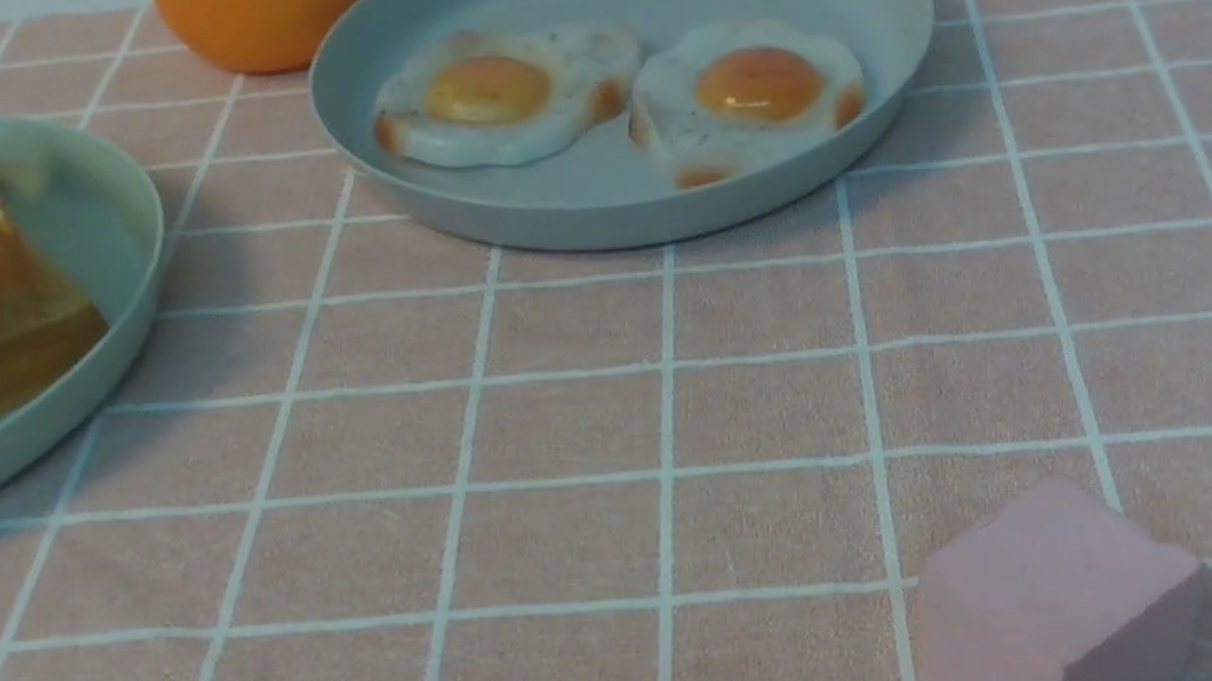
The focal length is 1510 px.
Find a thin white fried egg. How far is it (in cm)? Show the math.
Position in the image: (501, 97)
Endpoints: (377, 106), (627, 90)
Size in the image = √((627 − 377)² + (106 − 90)²) = 251 px
Physical size ≈ 7.8 cm
Distance = focal length × physical size / size in the image = 1510 × 7.8 / 251 = 46.9 cm
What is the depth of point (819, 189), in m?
0.43
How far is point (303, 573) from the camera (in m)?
0.34
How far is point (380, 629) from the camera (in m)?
0.33
